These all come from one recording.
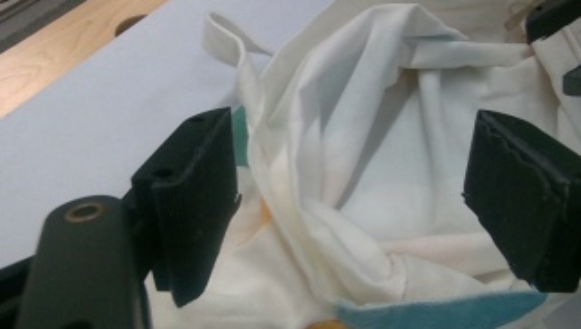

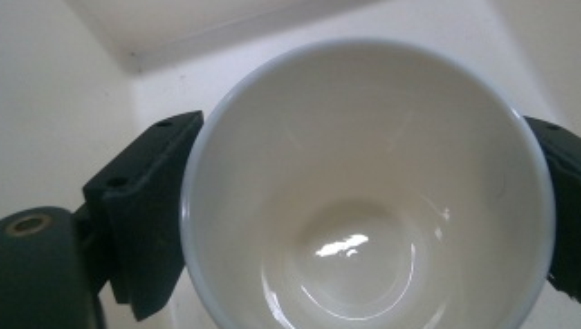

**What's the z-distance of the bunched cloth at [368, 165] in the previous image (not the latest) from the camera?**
0.282 meters

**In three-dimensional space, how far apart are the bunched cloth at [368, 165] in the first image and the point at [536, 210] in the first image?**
0.204 meters

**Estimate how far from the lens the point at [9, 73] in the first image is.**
0.389 meters

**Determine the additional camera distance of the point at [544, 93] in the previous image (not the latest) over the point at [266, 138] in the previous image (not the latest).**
0.049 meters

